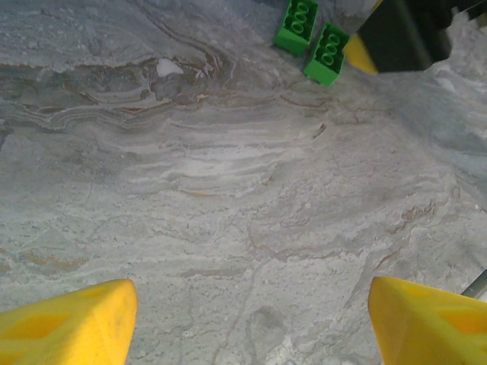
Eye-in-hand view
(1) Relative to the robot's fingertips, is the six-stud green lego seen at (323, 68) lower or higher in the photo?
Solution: The six-stud green lego seen at (323, 68) is higher in the photo.
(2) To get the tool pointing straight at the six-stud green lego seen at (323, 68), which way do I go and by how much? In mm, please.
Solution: Approximately 70 mm to the right and 48 mm up.
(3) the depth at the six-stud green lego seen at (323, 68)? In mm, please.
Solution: 287 mm or so.
